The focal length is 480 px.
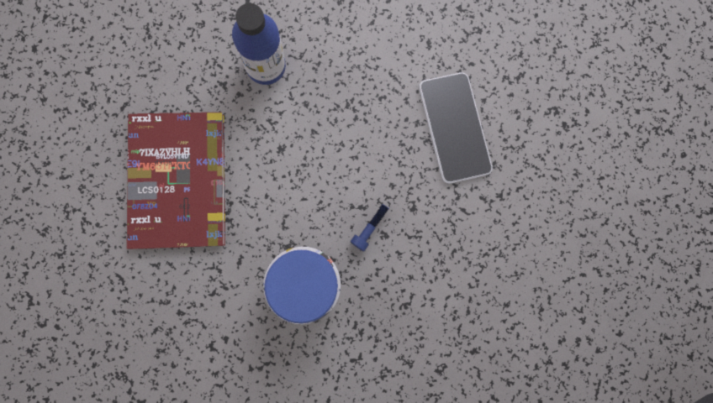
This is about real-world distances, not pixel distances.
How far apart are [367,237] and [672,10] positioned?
1.793 ft

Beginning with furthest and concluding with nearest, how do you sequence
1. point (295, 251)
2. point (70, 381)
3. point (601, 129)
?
point (601, 129) > point (70, 381) > point (295, 251)

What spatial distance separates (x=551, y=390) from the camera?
2.046 ft

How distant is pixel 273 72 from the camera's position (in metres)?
0.611

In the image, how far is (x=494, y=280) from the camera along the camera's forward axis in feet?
2.081

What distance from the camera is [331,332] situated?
615 millimetres

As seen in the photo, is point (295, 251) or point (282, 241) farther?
point (282, 241)

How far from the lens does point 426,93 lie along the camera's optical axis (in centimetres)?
64.7

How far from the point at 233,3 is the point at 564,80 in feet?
1.528

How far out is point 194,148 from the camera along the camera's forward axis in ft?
2.017

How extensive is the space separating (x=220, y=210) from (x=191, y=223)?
1.56 inches

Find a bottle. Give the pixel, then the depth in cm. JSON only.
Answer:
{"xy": [258, 44], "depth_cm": 53.8}

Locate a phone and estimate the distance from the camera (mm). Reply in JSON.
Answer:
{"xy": [455, 128], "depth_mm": 644}

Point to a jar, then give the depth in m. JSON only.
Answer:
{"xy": [302, 285], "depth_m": 0.512}

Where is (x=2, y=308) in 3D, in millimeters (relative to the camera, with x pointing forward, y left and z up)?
(594, 434, -132)

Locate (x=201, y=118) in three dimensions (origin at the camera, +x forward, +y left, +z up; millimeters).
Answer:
(619, 199, 106)

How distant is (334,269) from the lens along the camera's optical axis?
0.533m

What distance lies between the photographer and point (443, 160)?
2.095 feet

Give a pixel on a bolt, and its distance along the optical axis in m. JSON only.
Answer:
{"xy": [368, 229], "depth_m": 0.614}

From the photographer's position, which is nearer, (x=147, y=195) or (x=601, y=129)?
(x=147, y=195)

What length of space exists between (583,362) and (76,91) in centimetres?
74.7
